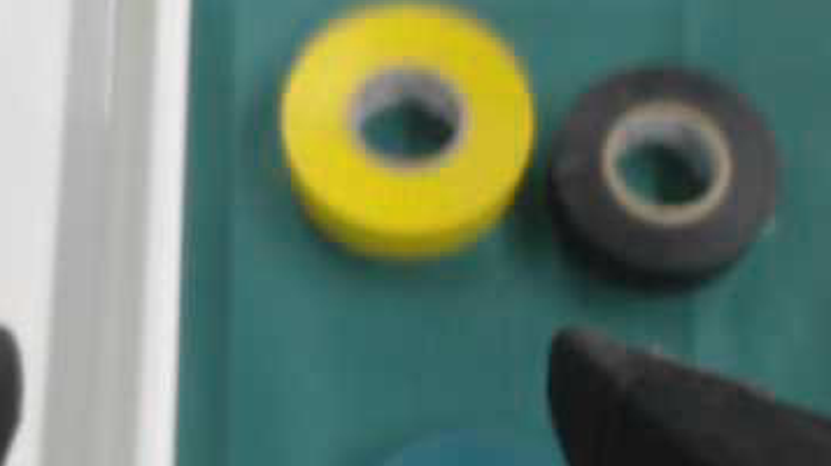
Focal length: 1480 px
Width across the black tape, please.
roughly 63 millimeters
